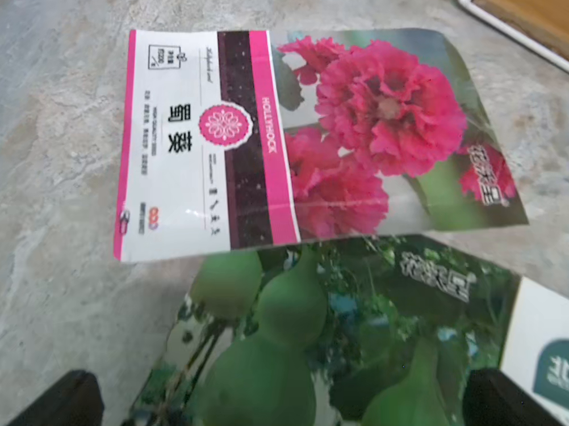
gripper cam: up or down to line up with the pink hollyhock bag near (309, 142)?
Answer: up
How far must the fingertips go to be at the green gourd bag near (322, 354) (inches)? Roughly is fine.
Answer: 2
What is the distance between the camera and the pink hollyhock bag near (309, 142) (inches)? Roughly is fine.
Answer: 7
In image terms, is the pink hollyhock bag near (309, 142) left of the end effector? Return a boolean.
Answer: False
